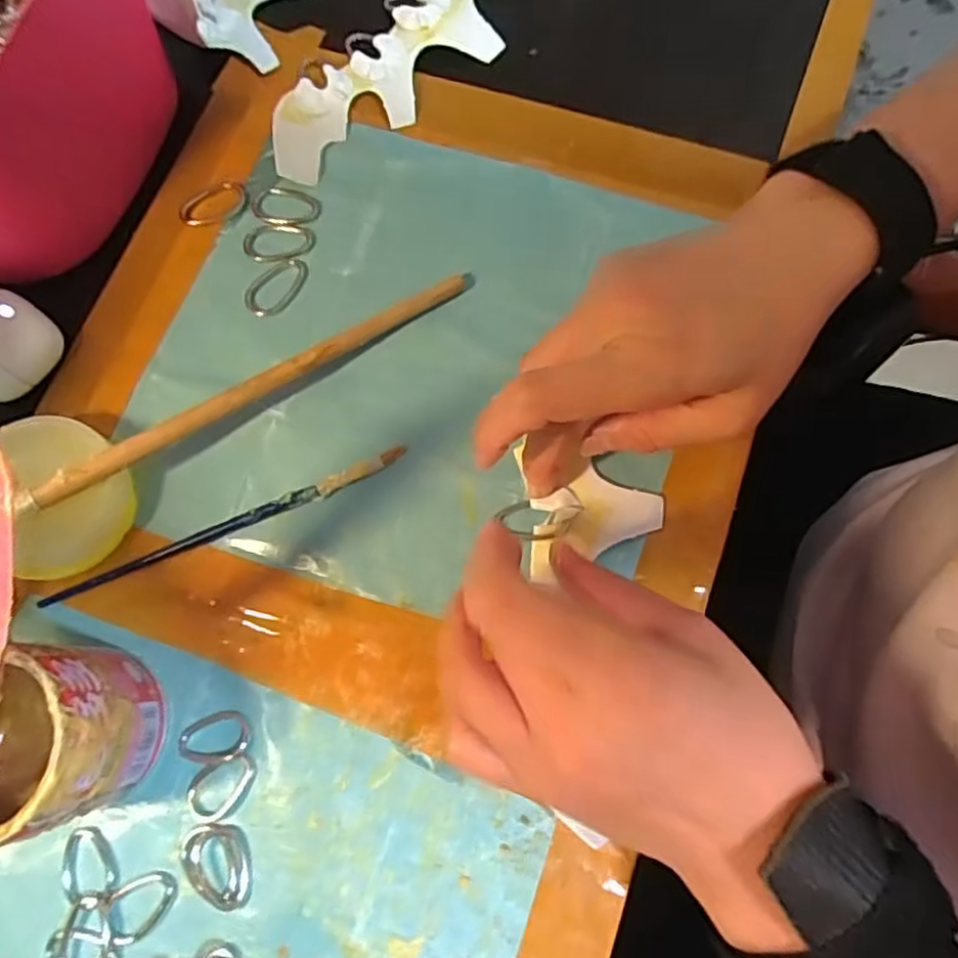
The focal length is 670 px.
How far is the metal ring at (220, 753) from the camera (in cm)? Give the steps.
Opposite edges: (179, 738), (251, 738)
True size across the view: about 2.9 cm
Size in the image = 251 - 179 = 72 px
Depth = focal length * true size / size in the image = 670 * 2.9 / 72 = 27.0 cm
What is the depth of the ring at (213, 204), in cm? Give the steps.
Opposite edges: (179, 214), (248, 196)
True size across the view: about 3.6 cm
Size in the image = sqrt((248 - 179)^2 + (214 - 196)^2) = 71 px
Depth = focal length * true size / size in the image = 670 * 3.6 / 71 = 34.0 cm
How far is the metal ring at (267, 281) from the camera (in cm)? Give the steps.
Opposite edges: (251, 312), (303, 260)
True size across the view: about 3.6 cm
Size in the image = sqrt((303 - 251)^2 + (312 - 260)^2) = 74 px
Depth = focal length * true size / size in the image = 670 * 3.6 / 74 = 32.6 cm
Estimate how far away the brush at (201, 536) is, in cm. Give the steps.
Opposite edges: (44, 607), (405, 452)
True size across the view: about 17.3 cm
Size in the image = sqrt((405 - 44)^2 + (607 - 452)^2) = 393 px
Depth = focal length * true size / size in the image = 670 * 17.3 / 393 = 29.5 cm
